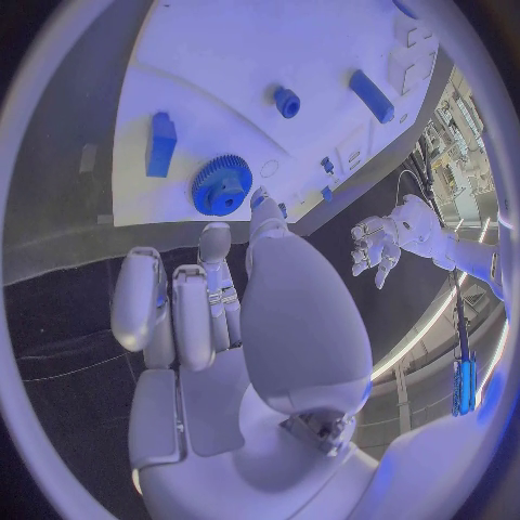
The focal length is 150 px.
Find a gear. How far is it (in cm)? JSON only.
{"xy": [221, 184], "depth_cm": 11.5}
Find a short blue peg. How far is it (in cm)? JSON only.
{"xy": [287, 102], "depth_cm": 6.3}
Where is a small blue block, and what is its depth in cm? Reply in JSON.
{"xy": [160, 143], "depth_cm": 5.2}
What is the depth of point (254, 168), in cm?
14.0
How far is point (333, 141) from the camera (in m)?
0.15
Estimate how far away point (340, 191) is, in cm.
35.2
